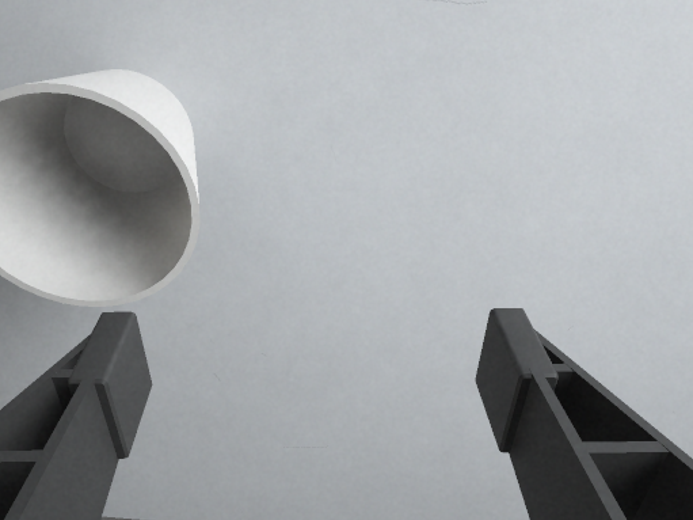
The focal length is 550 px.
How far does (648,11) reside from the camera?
253 mm

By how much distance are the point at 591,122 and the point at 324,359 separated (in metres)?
0.20

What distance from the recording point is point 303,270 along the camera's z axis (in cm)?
30.9

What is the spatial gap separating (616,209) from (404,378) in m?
0.16

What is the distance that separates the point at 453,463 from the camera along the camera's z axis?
0.41m

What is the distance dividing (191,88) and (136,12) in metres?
0.04

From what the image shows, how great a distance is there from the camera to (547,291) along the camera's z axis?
1.093ft

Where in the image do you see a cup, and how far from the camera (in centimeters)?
(76, 186), 25.3 centimeters

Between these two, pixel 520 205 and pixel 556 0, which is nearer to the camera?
pixel 556 0

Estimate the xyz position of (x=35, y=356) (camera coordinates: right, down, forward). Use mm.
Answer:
(-188, 58, 324)

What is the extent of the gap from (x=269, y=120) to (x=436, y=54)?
8.3 centimetres

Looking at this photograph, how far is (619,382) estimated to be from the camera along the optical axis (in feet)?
1.25

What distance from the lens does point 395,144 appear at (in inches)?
10.81

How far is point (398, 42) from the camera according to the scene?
249 millimetres

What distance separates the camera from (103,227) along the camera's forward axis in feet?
0.81

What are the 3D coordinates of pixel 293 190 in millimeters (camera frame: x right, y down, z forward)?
(-28, -36, 283)
